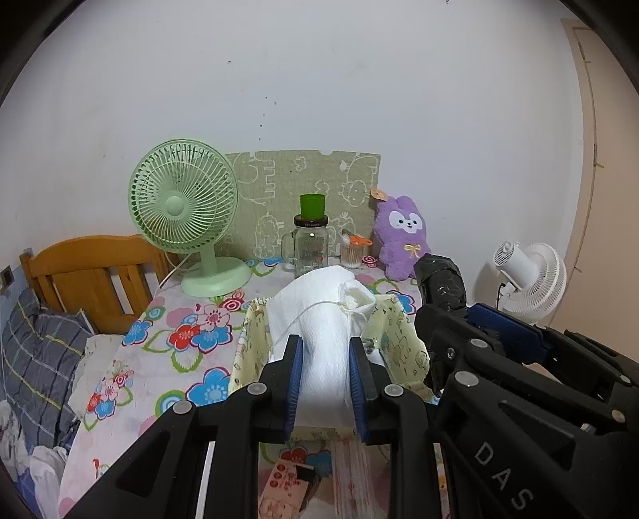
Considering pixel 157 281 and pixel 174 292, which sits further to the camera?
pixel 157 281

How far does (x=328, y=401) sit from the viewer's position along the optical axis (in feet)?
0.313

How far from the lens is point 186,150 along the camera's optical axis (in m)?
0.311

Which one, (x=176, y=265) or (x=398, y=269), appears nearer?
(x=398, y=269)

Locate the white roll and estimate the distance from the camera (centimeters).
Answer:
(320, 319), 11.6 centimeters

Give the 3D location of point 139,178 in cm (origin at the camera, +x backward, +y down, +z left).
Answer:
(-30.9, -17.3, 31.2)

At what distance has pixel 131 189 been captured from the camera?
0.316 meters

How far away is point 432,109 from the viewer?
49.5 centimetres

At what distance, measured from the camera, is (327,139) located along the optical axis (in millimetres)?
526

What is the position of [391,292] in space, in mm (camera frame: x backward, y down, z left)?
(-508, 28, -147)

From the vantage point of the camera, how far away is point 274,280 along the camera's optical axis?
1.794ft

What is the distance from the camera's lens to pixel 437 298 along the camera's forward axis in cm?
12.3

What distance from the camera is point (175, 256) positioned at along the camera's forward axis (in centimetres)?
59.1

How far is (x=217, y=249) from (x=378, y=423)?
64.9cm

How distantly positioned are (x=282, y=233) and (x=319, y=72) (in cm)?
43.3

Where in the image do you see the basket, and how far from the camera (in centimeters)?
(403, 343), 27.3 centimeters

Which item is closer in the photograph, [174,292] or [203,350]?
[203,350]

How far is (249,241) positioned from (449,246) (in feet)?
1.972

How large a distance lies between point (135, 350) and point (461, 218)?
88.5 cm
